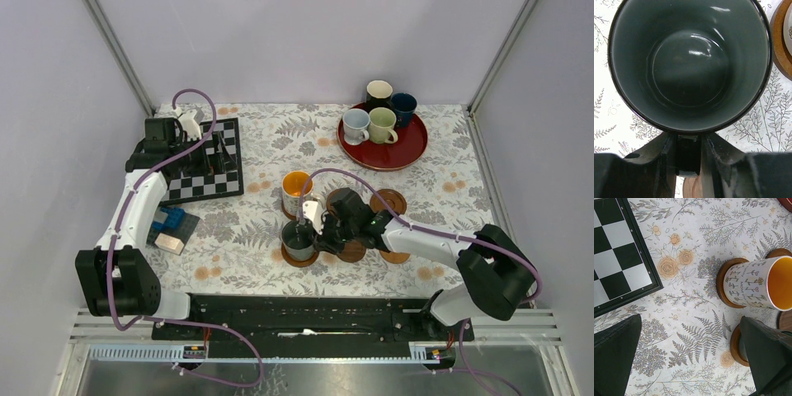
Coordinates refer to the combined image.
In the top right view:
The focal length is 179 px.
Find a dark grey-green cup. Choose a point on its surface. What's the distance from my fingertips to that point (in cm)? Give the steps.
Where the fingertips would meet: at (688, 123), depth ≈ 14.9 cm
Dark grey-green cup: at (690, 62), depth ≈ 14.4 cm
Forward = object depth - fingertip depth = 14.4 - 14.9 = -0.5 cm
Right of the fingertips ≈ 0.2 cm
Down from the fingertips ≈ -4.9 cm
Straight-line distance = √(forward² + right² + down²) = √((-0.5)² + 0.2² + (-4.9)²) = 4.9 cm
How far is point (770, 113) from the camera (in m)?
0.195
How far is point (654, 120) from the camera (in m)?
0.102
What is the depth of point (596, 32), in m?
0.192
